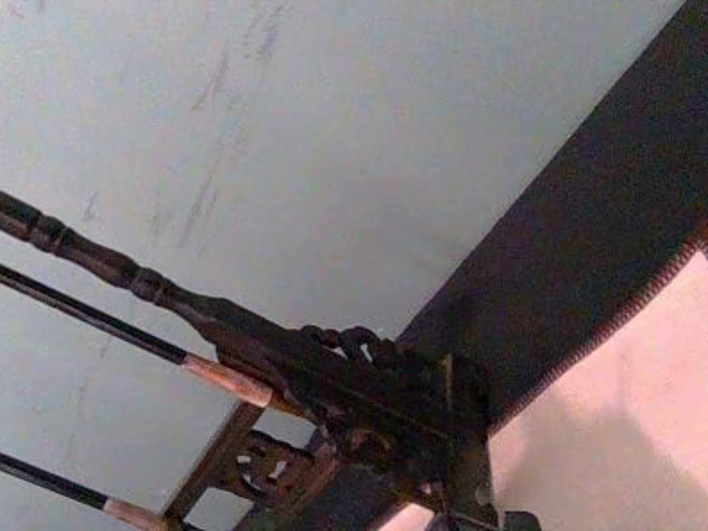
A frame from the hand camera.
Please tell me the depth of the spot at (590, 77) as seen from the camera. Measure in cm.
37.3
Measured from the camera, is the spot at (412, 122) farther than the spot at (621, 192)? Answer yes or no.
Yes
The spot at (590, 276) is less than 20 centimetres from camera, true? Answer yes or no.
No
